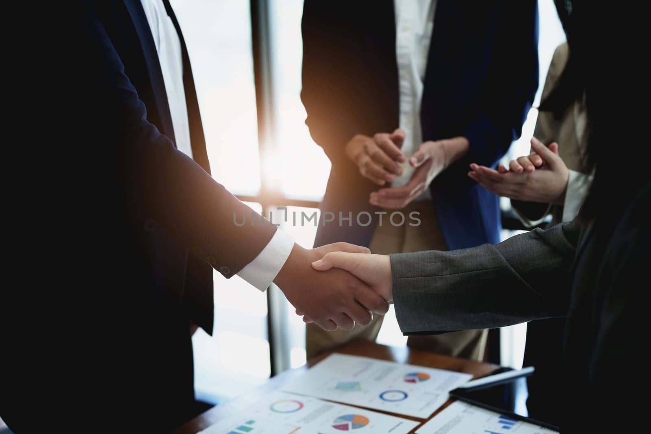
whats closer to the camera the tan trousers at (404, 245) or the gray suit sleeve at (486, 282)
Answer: The gray suit sleeve.
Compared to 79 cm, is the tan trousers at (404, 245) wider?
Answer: No.
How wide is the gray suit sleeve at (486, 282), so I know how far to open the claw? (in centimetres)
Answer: 12.4 cm.
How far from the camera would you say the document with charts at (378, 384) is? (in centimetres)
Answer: 120.1 cm.
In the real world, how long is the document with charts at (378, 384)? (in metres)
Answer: 0.323 m.
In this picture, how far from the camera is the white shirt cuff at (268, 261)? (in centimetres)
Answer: 112.1 cm.
